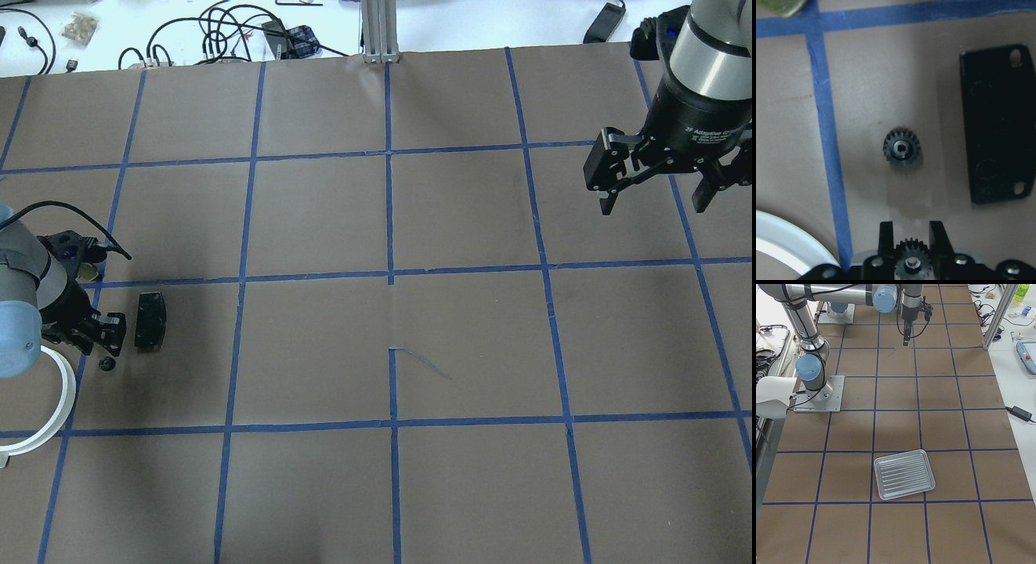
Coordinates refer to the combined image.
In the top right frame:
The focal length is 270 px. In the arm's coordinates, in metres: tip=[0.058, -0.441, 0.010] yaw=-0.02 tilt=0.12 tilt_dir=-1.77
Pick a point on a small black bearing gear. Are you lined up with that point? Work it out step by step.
Small black bearing gear: at (910, 261)
Where the gripper would land: (910, 238)
Error right in the image: about 0.000 m
Error up in the image: about -0.008 m
Image right, in the arm's axes = (cos(yaw), sin(yaw)) = (cos(-0.02), sin(-0.02)) = (1.000, -0.020)
Image up, in the arm's axes = (-sin(yaw), cos(yaw)) = (0.020, 1.000)
Move = error right * image right + error up * image up = 0.000 * (1.000, -0.020) + (-0.008) * (0.020, 1.000) = (0.000, -0.008) m
New position = tip + move = (0.058, -0.441) + (0.000, -0.008) = (0.058, -0.449) m
Distance to move = sqrt(0.000^2 + (-0.008)^2) = 0.008 m
Lined up (within 0.02 m)? 0.008 < 0.02, so yes
